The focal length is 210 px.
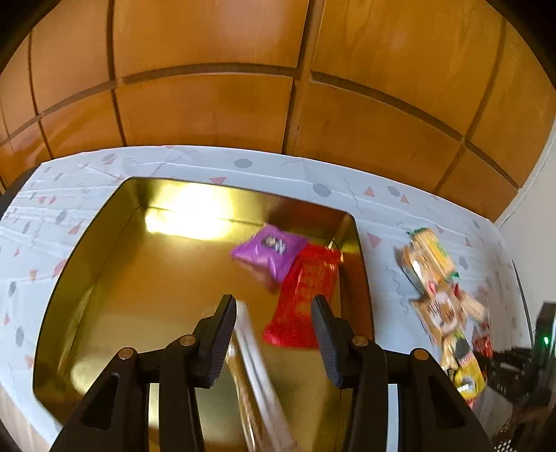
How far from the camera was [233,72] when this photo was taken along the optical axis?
278mm

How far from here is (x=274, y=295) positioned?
0.701 ft

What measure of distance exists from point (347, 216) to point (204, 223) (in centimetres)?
17.0

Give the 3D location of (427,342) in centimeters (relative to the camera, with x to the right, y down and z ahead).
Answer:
(19.4, 12.7, 19.7)

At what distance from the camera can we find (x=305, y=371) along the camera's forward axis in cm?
17.0

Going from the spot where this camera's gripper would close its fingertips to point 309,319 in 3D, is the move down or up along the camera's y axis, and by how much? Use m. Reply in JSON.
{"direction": "down", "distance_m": 0.037}

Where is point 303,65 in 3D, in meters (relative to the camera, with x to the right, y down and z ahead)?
(0.049, -0.294, 0.266)

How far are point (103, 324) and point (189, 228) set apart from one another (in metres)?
0.154

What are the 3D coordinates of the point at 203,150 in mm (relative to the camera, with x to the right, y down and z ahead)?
(-134, -174, 364)

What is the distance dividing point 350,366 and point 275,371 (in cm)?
12.6

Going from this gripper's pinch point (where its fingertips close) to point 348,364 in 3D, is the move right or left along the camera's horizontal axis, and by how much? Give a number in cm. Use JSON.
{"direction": "right", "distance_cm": 2.8}

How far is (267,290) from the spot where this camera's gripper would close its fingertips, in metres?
0.086

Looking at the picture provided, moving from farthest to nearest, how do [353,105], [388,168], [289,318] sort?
[388,168] > [353,105] > [289,318]

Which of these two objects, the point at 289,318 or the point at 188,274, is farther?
the point at 188,274

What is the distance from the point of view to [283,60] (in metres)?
0.258

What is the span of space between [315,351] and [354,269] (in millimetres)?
89

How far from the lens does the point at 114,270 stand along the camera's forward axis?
0.638ft

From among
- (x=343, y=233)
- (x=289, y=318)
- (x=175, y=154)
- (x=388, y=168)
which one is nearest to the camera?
(x=289, y=318)

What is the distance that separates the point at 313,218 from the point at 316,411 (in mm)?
205

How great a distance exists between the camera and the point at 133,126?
347mm

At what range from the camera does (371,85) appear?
0.888 ft

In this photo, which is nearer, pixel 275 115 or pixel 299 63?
pixel 299 63

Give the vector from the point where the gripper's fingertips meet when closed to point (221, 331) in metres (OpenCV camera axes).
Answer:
(-0.023, 0.004, -0.045)

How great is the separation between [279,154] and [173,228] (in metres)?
0.239

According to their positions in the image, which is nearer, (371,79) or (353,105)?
(371,79)

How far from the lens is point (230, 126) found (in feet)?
1.200

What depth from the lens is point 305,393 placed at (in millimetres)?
156
